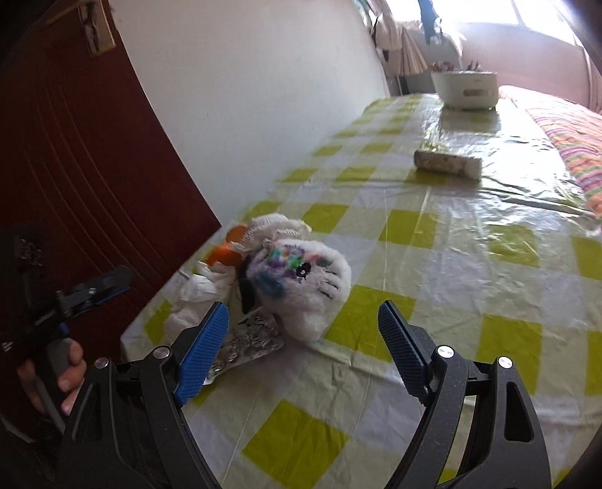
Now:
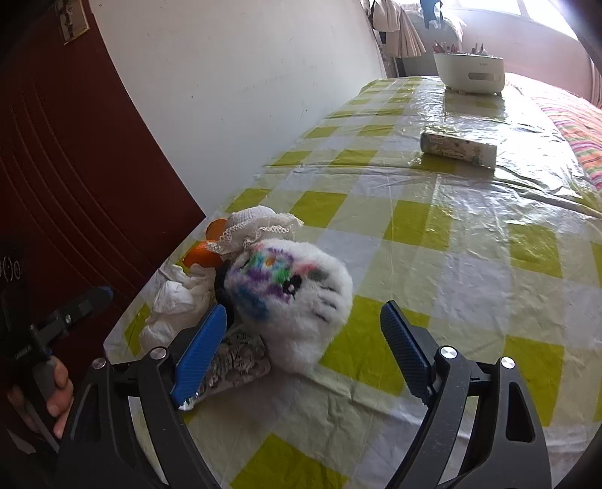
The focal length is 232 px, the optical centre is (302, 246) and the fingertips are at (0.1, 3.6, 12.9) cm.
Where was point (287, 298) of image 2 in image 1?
[299, 280]
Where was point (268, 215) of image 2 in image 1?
[283, 220]
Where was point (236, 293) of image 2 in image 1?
[257, 279]
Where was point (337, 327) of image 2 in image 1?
[338, 303]
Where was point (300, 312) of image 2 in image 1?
[310, 290]
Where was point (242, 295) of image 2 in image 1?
[263, 280]
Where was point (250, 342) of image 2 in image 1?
[266, 323]
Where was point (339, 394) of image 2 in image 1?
[341, 361]
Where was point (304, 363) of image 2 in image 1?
[313, 331]
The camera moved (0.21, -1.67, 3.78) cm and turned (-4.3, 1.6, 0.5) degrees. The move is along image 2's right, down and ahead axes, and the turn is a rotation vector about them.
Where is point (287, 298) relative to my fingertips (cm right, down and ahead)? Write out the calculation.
In image 1: (299, 280)
Lens distortion: small
Corrected for the turn = (299, 280) rotated by (4.3, -1.6, -0.5) degrees = (293, 262)
Parallax in y = 262 - 298 = -36 px
Pixels from centre = 262 - 246 = 16 px
Depth = (focal length * move down - pixels from centre * move ahead) / parallax = (232 * (-1.67) - 16 * 3.78) / (-36) = (-387.44 - 60.48) / (-36) = -447.92 / (-36) = 12.4 cm
Right of the camera = (x - centre x) * depth / focal length = (287 - 302) * 12.4 / 232 = -0.8 cm
Down from the camera = (y - centre y) * depth / focal length = (298 - 246) * 12.4 / 232 = 2.8 cm
From the fingertips = (right, down, depth) - fingertips = (-0.8, 2.8, 12.4) - (0.1, 3.6, 12.9) = (-0.9, -0.8, -0.5) cm
Between the fingers? yes
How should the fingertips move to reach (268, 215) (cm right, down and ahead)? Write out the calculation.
In image 1: (283, 220)
Lens distortion: small
Corrected for the turn = (283, 220) rotated by (4.3, -1.6, -0.5) degrees = (276, 202)
Parallax in y = 202 - 215 = -13 px
Pixels from centre = 202 - 246 = -44 px
Depth = (focal length * move down - pixels from centre * move ahead) / parallax = (232 * (-1.67) - (-44) * 3.78) / (-13) = (-387.44 - (-166.32)) / (-13) = -221.12 / (-13) = 17.0 cm
Right of the camera = (x - centre x) * depth / focal length = (268 - 302) * 17.0 / 232 = -2.5 cm
Down from the camera = (y - centre y) * depth / focal length = (215 - 246) * 17.0 / 232 = -2.3 cm
From the fingertips = (right, down, depth) - fingertips = (-2.5, -2.3, 17.0) - (0.1, 3.6, 12.9) = (-2.6, -5.9, 4.1) cm
Between the fingers? no
